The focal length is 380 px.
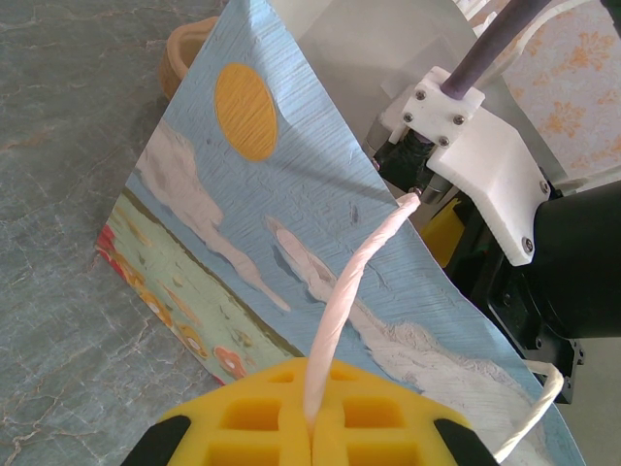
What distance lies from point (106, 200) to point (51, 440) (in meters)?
0.179

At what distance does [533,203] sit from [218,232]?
13.5 cm

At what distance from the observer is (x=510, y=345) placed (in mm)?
134

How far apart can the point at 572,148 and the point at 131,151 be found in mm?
617

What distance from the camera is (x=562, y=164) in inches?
23.37

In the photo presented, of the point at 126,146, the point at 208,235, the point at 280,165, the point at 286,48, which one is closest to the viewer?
the point at 286,48

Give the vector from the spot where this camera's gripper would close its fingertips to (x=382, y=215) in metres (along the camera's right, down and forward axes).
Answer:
(0.022, -0.040, 0.019)

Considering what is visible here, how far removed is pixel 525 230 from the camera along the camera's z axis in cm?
14.5

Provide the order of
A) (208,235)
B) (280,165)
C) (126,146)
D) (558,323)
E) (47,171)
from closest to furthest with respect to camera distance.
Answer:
(280,165), (558,323), (208,235), (47,171), (126,146)

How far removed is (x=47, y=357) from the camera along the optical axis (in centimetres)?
26.5

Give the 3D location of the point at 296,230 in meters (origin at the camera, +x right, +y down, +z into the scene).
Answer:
(-0.003, -0.001, 0.139)

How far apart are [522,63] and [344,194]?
0.649 metres

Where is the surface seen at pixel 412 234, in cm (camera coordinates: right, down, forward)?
(3.1, 0.0, 11.1)

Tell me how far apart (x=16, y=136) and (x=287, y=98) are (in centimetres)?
29.4

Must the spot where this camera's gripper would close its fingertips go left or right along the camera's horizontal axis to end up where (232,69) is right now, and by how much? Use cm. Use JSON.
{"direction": "left", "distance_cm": 2.3}

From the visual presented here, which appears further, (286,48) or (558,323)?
(558,323)

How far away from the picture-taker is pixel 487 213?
13.8 centimetres

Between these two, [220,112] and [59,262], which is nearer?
[220,112]

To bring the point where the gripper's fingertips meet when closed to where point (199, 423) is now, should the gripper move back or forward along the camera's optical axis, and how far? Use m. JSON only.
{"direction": "back", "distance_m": 0.032}

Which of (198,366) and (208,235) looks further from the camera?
(198,366)

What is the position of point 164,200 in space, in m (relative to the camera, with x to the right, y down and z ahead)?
(-0.070, -0.016, 0.188)

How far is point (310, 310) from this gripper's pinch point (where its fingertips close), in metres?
0.078

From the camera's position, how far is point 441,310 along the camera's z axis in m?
0.126

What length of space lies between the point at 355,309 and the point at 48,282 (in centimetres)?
24.7

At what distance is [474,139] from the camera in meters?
0.147

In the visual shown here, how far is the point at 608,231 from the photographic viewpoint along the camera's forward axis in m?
0.128

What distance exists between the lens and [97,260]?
0.302 m
